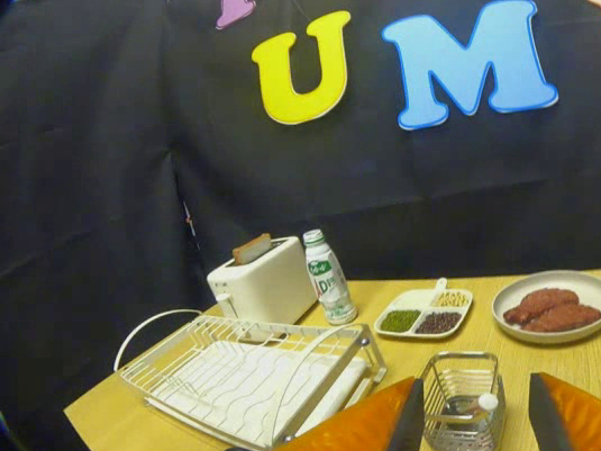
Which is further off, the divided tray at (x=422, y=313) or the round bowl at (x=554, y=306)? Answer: divided tray
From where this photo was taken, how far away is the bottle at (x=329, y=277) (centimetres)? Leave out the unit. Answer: 65.0
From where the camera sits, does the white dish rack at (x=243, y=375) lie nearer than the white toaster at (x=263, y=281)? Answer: Yes.
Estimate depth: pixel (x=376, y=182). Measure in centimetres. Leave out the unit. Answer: 82.8
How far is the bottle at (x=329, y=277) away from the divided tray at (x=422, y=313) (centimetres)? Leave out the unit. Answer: 17.8
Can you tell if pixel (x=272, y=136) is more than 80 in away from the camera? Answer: No.
